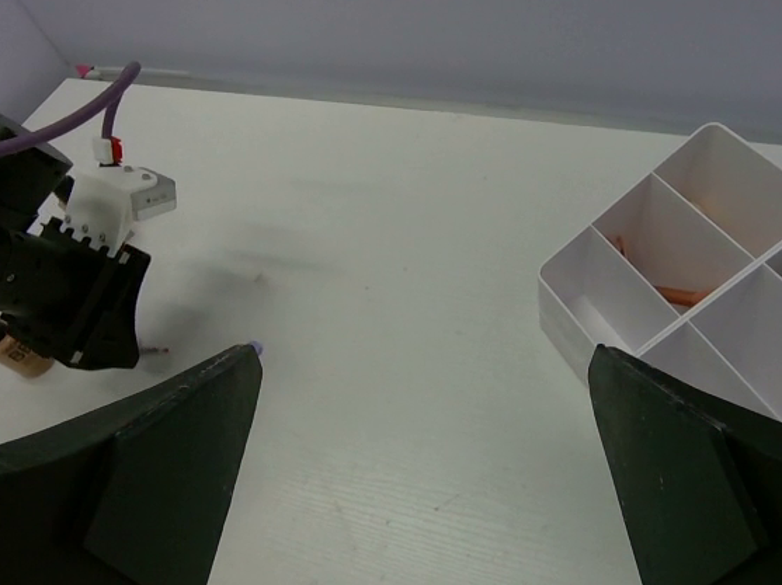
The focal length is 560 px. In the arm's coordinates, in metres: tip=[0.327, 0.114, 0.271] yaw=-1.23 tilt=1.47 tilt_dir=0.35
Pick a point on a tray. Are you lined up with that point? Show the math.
Tray: pixel (563, 314)
Where the gripper would land, going straight down: (488, 542)
Gap right in the image ≈ 0.065 m
Gap up in the image ≈ 0.135 m
Image right, in the arm's axes = (cos(yaw), sin(yaw)) = (cos(-1.23), sin(-1.23)) = (0.334, -0.942)
Image up, in the arm's axes = (-sin(yaw), cos(yaw)) = (0.942, 0.334)
Move = gap right × image right + gap up × image up = 0.065 × (0.334, -0.942) + 0.135 × (0.942, 0.334) = (0.149, -0.016) m
Target = tip + move = (0.327, 0.114) + (0.149, -0.016) = (0.476, 0.098) m
Length of the move = √(0.149² + (-0.016)²) = 0.150 m
Lined up (within 0.02 m)? 0.150 ≥ 0.02, so no
